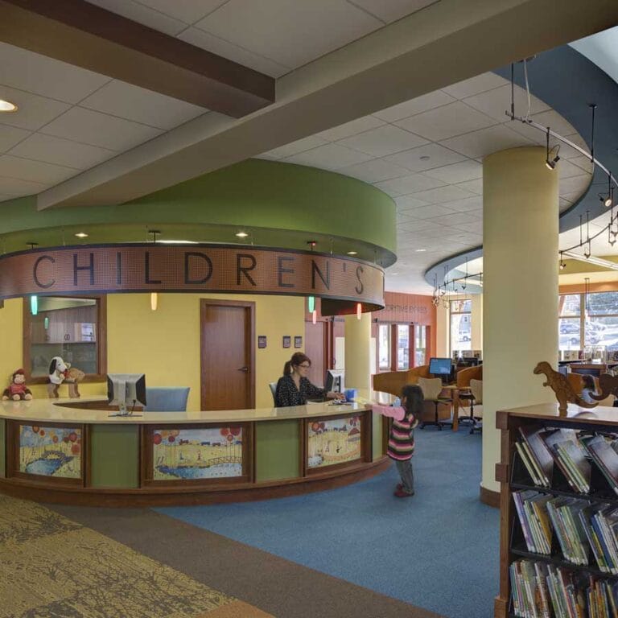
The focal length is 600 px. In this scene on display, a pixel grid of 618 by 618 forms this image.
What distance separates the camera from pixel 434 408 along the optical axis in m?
11.4

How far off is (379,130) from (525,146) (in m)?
1.56

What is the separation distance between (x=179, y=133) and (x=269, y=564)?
3249mm

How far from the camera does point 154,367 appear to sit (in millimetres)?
9641

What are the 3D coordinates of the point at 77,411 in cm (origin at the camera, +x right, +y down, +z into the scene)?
(-252, 112, 653)

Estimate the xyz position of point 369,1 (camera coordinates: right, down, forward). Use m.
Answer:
(0.30, -1.50, 2.91)

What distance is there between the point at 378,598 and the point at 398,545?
101 centimetres

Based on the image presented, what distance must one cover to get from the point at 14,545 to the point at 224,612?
6.96 feet

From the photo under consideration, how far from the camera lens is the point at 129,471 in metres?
5.95

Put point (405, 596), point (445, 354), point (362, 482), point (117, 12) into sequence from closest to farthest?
1. point (117, 12)
2. point (405, 596)
3. point (362, 482)
4. point (445, 354)

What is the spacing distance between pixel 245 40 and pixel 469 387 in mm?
9331

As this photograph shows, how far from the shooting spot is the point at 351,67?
10.9 feet

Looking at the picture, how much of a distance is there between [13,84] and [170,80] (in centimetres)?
117

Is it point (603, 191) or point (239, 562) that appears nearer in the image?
point (239, 562)

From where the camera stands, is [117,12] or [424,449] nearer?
[117,12]

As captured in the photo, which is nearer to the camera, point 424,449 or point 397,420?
point 397,420

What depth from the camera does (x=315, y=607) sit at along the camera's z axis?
3.64 metres

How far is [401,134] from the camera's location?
5.29 meters

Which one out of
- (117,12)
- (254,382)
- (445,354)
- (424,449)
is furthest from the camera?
(445,354)

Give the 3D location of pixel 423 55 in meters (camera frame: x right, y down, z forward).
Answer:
(0.59, -1.29, 3.06)

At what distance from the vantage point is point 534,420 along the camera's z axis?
10.9 feet

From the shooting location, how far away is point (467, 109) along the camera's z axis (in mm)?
4727

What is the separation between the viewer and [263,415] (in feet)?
20.5
